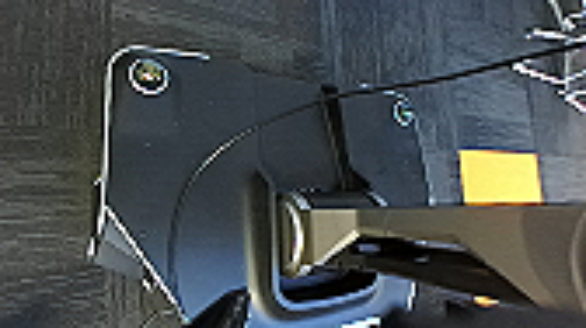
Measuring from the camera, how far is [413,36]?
47.05 inches

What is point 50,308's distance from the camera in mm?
593

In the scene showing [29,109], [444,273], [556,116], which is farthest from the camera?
[556,116]

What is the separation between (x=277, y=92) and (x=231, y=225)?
0.30 m

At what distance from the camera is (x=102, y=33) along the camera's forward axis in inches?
27.08

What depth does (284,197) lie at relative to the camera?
46.7 centimetres

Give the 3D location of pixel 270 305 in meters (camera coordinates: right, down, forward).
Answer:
(-0.027, 0.193, 0.455)

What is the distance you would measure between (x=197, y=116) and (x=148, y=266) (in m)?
0.23

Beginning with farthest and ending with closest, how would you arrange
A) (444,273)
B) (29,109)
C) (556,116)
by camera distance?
(556,116)
(29,109)
(444,273)

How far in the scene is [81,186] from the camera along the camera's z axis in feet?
2.09

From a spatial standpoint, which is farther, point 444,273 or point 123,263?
point 123,263

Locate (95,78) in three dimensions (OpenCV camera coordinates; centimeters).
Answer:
(-41.6, -20.3, 67.2)

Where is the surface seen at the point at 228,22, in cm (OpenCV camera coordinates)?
(-16.2, -40.4, 83.9)

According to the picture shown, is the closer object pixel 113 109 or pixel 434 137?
pixel 113 109

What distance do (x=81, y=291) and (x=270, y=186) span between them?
0.46m

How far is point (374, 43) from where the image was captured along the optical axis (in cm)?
109.3

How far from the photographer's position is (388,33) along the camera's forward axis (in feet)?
3.72

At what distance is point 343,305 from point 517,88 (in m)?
1.57

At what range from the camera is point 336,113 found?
65.5 cm

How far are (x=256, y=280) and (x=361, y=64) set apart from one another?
840 mm

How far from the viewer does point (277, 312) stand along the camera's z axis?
1.507 ft

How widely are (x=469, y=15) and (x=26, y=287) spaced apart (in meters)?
1.79

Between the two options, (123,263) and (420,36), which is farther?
(420,36)
